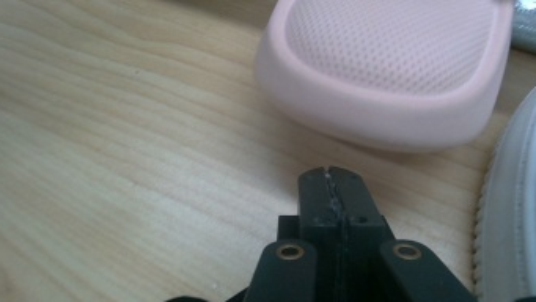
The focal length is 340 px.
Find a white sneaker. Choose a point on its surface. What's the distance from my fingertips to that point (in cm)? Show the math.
Where the fingertips would meet: pixel (324, 195), depth ≈ 11.2 cm
White sneaker: pixel (381, 62), depth ≈ 10.6 cm
Ahead = object depth - fingertip depth = 10.6 - 11.2 = -0.6 cm
Right of the fingertips ≈ 1.7 cm
Down from the fingertips ≈ -4.2 cm
Straight-line distance = √(ahead² + right² + down²) = √((-0.6)² + 1.7² + (-4.2)²) = 4.6 cm
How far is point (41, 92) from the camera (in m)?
0.16
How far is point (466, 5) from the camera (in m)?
0.12
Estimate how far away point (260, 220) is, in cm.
13.1
